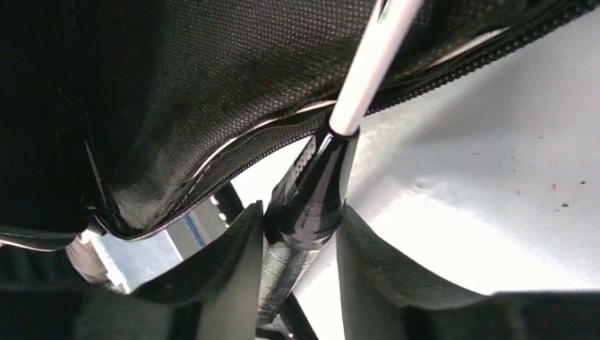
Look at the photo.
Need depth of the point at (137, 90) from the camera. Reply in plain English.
The depth of the point at (137, 90) is 213 millimeters.
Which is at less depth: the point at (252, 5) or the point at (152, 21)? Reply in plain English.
Measured from the camera, the closer of the point at (252, 5) and the point at (152, 21) is the point at (252, 5).
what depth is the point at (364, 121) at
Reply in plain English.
The point at (364, 121) appears at a camera distance of 156 millimeters.
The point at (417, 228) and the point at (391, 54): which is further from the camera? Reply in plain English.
Comparing how far the point at (417, 228) and the point at (391, 54) are from the camera, the farther is the point at (417, 228).
